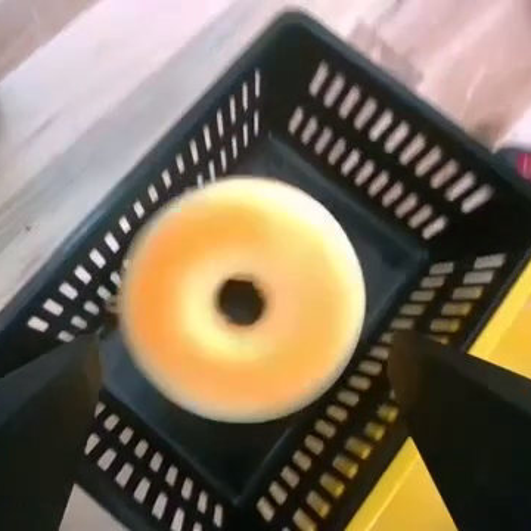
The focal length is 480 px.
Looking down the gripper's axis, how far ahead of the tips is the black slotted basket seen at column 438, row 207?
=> 80 mm
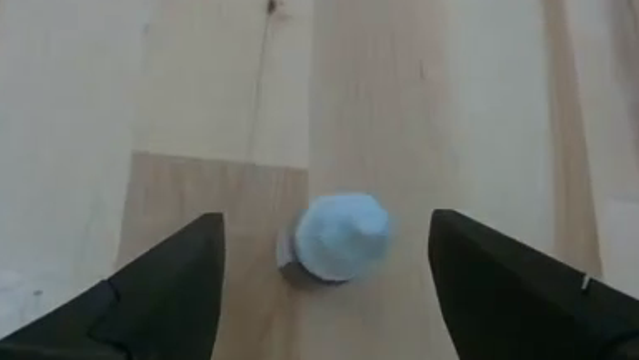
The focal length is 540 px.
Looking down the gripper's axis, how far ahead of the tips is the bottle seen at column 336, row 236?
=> 16 mm
